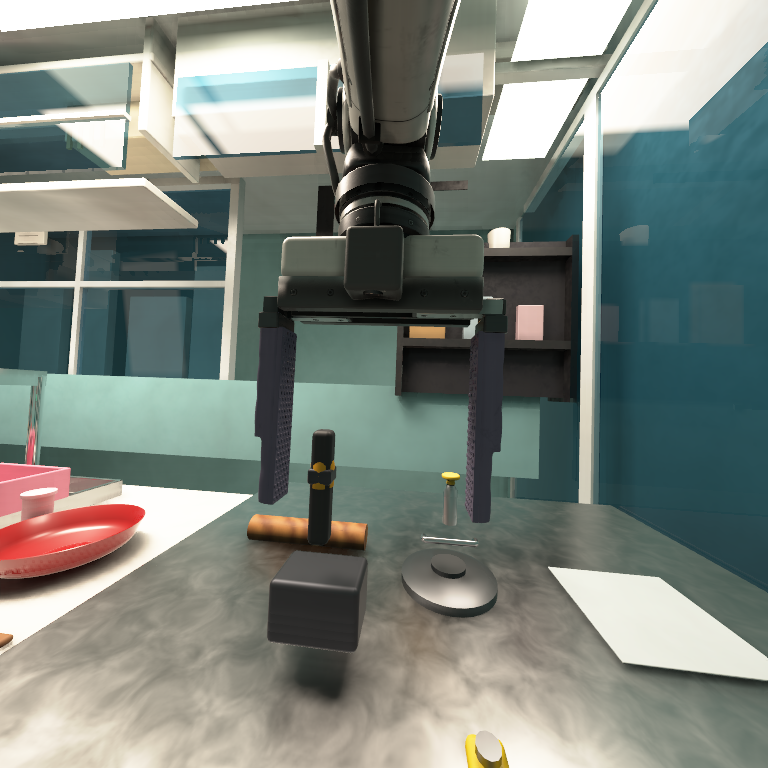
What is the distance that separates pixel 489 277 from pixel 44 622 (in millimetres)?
1740

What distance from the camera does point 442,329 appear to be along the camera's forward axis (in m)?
1.426

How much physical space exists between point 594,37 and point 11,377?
2.527m

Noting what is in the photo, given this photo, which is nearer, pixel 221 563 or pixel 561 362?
pixel 221 563

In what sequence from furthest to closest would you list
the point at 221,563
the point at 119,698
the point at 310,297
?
the point at 221,563 → the point at 119,698 → the point at 310,297

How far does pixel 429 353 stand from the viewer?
4.784 feet

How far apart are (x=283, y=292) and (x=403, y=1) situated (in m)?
0.132

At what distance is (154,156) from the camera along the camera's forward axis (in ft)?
4.782

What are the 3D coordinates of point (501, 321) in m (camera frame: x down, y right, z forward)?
(-0.039, 0.073, 0.176)

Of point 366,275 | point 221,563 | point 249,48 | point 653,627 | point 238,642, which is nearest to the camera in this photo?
point 366,275

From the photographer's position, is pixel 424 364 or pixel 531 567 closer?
pixel 531 567

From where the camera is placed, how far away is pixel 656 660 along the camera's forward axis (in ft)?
1.301

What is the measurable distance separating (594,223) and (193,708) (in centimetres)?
172.4

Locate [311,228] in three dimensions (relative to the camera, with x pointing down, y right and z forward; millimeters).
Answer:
(-1479, -690, 2696)

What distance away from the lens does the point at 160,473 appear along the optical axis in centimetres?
283.4

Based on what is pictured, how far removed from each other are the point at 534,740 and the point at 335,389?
1.355 m

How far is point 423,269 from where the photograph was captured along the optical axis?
0.173 meters

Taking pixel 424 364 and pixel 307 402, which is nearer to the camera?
pixel 424 364

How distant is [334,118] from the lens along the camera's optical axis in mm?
196

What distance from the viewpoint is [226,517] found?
802mm

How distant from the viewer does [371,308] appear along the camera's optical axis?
0.177 metres

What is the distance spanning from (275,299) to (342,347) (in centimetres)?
253.9

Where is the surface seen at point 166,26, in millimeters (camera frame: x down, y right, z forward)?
(-1539, -937, 1220)
